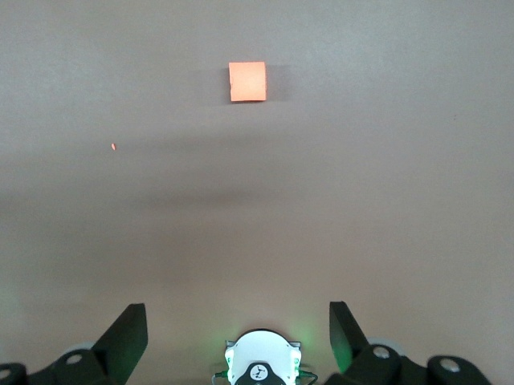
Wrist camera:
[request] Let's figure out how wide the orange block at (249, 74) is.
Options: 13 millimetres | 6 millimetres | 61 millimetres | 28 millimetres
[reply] 61 millimetres
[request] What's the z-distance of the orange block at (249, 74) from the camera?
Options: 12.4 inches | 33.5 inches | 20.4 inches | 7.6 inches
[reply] 20.4 inches
